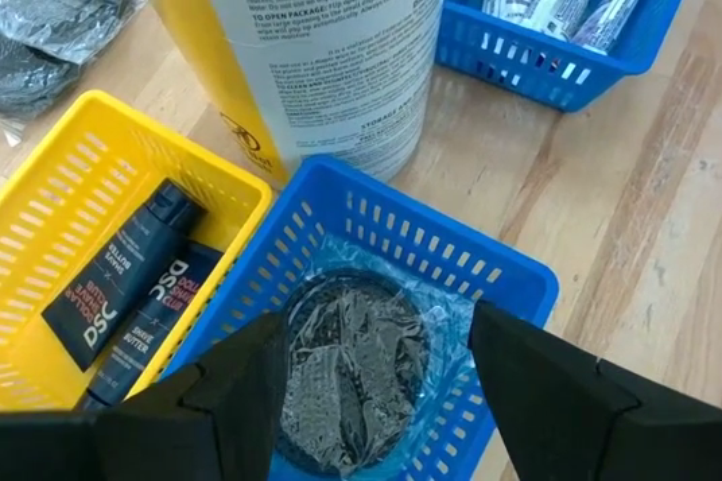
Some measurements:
Which side of centre, left or right, is the only one the part of the blue basket at <517, 58> is present in?
right

If this photo were mirrored side-to-side, on which side of centre would the blue basket at <517, 58> be: right or left?
left

